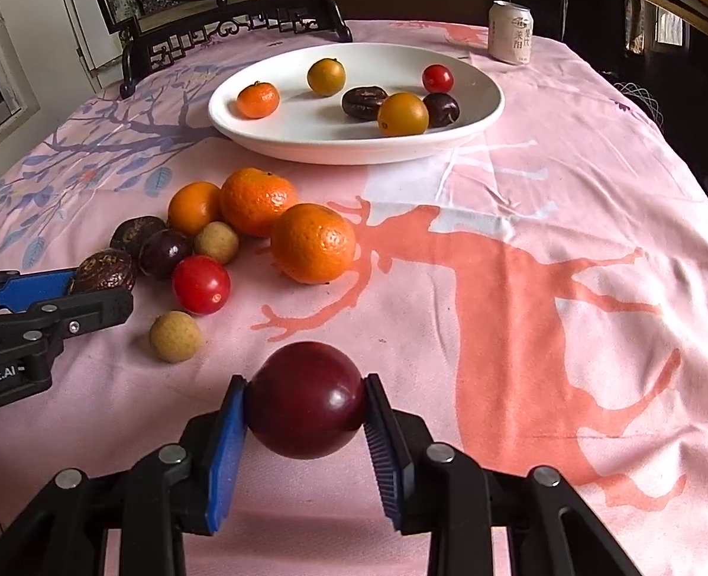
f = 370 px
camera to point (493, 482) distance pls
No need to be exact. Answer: 7cm
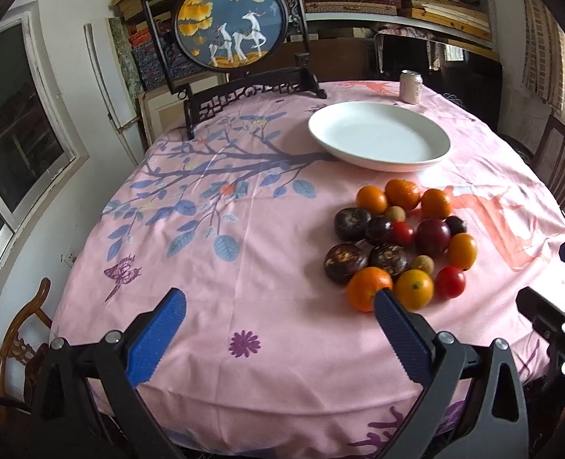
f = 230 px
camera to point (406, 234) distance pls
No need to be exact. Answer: 20cm
